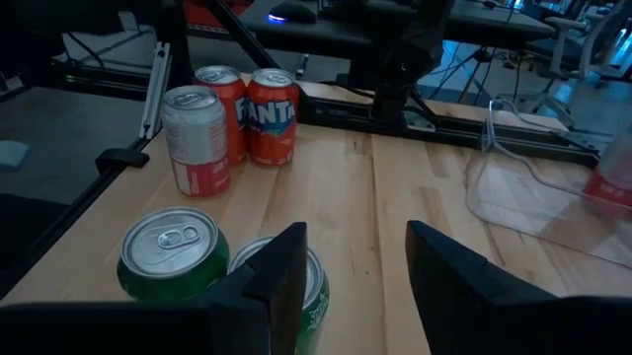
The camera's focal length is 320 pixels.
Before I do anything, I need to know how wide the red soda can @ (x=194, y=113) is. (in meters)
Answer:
0.062 meters
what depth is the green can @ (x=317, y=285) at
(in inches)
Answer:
It's roughly 7.2 inches from the lens.
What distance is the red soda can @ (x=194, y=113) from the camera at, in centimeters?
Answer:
About 32.7 centimeters from the camera.
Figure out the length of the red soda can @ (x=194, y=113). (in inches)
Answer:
Maybe 5.1 inches.
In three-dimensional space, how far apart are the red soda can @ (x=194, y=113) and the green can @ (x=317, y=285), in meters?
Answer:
Somewhere around 0.230 meters.
